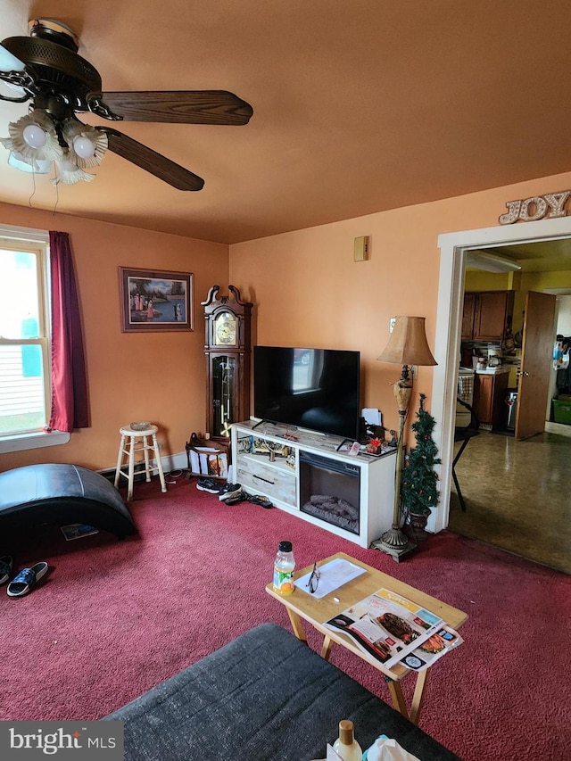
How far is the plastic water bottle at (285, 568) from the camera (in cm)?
167.2
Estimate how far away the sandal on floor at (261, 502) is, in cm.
358.8
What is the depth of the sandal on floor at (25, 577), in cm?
241.8
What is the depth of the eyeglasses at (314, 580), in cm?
170.3
